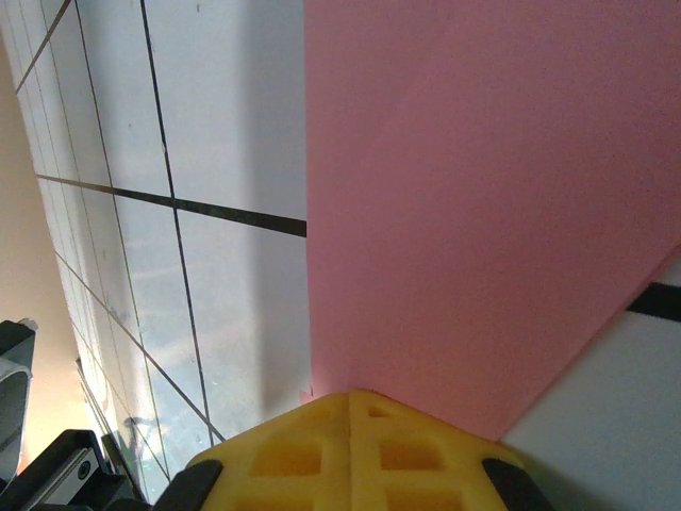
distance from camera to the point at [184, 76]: 5.1 inches.
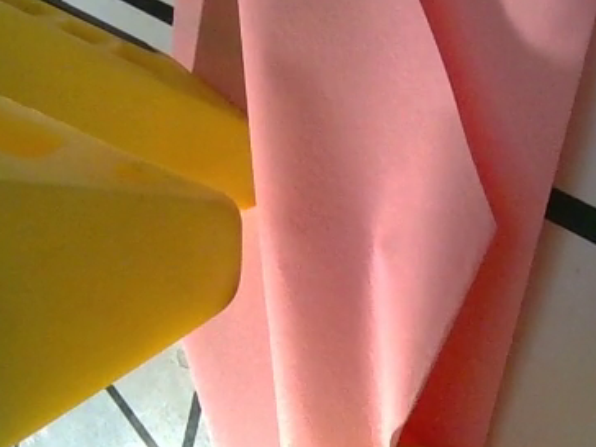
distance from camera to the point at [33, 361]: 2.8 inches.
